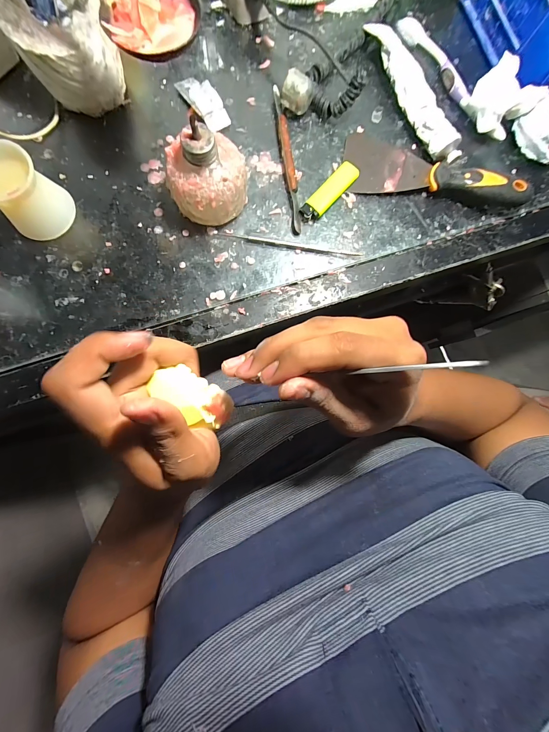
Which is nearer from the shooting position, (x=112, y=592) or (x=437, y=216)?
(x=112, y=592)

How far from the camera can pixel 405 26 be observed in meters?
0.334

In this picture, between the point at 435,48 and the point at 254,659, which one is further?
the point at 435,48

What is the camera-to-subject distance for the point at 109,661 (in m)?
0.241

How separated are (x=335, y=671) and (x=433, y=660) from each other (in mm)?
50

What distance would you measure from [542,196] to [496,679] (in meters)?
0.459

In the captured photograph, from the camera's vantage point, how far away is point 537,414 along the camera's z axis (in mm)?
317

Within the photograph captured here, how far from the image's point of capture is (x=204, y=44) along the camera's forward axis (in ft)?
1.036

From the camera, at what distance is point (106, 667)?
9.37 inches

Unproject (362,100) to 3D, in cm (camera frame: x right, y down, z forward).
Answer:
(10.4, -31.3, 33.0)

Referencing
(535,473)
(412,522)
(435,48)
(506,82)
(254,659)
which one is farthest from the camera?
(435,48)

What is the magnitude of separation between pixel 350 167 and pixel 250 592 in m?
0.403

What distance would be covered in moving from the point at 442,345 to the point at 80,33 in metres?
0.906

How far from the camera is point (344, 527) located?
211mm

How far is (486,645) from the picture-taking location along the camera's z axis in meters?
0.141

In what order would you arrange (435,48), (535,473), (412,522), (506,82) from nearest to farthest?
1. (412,522)
2. (535,473)
3. (506,82)
4. (435,48)

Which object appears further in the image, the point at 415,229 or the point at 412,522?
the point at 415,229

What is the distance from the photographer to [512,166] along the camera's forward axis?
1.093ft

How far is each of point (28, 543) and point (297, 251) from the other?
2.896ft

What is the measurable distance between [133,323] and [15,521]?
2.347ft

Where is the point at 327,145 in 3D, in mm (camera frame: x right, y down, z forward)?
(61, -253, 321)

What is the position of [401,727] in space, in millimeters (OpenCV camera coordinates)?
(58, 165, 128)

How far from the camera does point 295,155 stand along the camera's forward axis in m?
0.318
